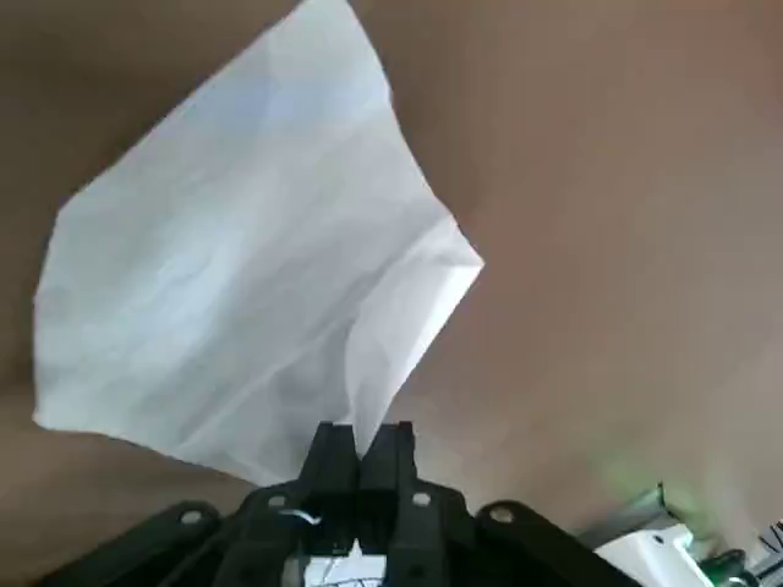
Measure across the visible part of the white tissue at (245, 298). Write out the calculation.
Real size: about 13.6 cm
Endpoints: (94, 430), (411, 156)
Apparent size = sqrt((411 - 94)^2 + (430 - 156)^2) = 419 px
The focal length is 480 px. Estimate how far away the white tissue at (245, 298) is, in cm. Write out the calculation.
Distance = focal length * real size / apparent size = 480 * 13.6 / 419 = 15.6 cm
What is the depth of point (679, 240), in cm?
20.7
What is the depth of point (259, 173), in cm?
13.2
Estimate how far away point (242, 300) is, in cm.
15.0
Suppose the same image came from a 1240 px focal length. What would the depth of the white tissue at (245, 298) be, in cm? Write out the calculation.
Distance = focal length * real size / apparent size = 1240 * 13.6 / 419 = 40.2 cm
